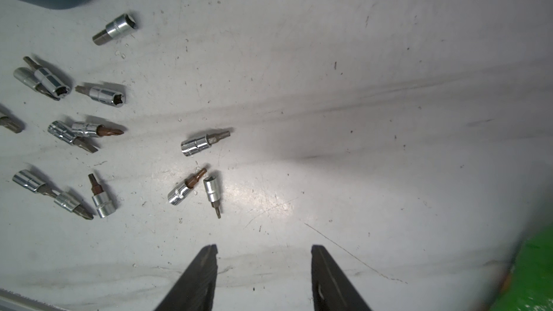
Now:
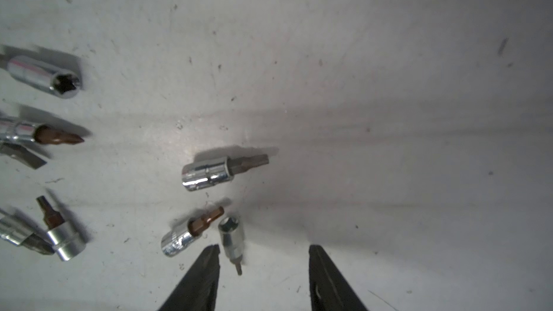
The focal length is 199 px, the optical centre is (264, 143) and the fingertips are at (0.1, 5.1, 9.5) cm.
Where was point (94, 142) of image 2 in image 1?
[128, 134]
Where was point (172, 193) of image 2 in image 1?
[175, 164]
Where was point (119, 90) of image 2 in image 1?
[146, 101]
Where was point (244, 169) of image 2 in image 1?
[216, 140]
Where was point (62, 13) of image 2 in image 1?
[119, 64]
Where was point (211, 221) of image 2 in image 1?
[199, 177]
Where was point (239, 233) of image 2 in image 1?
[217, 184]
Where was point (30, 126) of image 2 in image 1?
[94, 125]
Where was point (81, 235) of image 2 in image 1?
[113, 202]
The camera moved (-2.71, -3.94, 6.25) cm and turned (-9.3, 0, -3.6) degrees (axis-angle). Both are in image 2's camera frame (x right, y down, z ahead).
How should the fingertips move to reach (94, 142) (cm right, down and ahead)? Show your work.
Match in image 1: (128, 134)
Lens distortion: small
Corrected for the turn = (128, 134) rotated by (9.3, 0, 3.6) degrees = (127, 92)
Shift in y = 92 - 142 = -50 px
Pixels from centre = 92 - 143 = -51 px
Depth = (focal length * move down - pixels from centre * move ahead) / shift = (199 * (-3.94) - (-51) * 6.25) / (-50) = (-784.06 - (-318.75)) / (-50) = -465.31 / (-50) = 9.3 cm
Right of the camera = (x - centre x) * depth / focal length = (94 - 264) * 9.3 / 199 = -7.9 cm
Down from the camera = (y - centre y) * depth / focal length = (142 - 143) * 9.3 / 199 = 0.0 cm
Offset = (right, down, depth) - fingertips = (-7.9, 0.0, 9.3) - (0.1, 5.1, 9.5) = (-8.0, -5.1, -0.2) cm
If I closed now, would that point be between the fingertips? no
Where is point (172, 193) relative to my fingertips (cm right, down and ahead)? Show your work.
Match in image 1: (175, 164)
Lens distortion: small
Corrected for the turn = (175, 164) rotated by (9.3, 0, 3.6) degrees = (175, 126)
Shift in y = 126 - 193 = -67 px
Pixels from centre = 126 - 143 = -17 px
Depth = (focal length * move down - pixels from centre * move ahead) / shift = (199 * (-3.94) - (-17) * 6.25) / (-67) = (-784.06 - (-106.25)) / (-67) = -677.81 / (-67) = 10.1 cm
Right of the camera = (x - centre x) * depth / focal length = (172 - 264) * 10.1 / 199 = -4.7 cm
Down from the camera = (y - centre y) * depth / focal length = (193 - 143) * 10.1 / 199 = 2.5 cm
Offset = (right, down, depth) - fingertips = (-4.7, 2.5, 10.1) - (0.1, 5.1, 9.5) = (-4.8, -2.6, 0.6) cm
If I closed now, would that point be between the fingertips? no
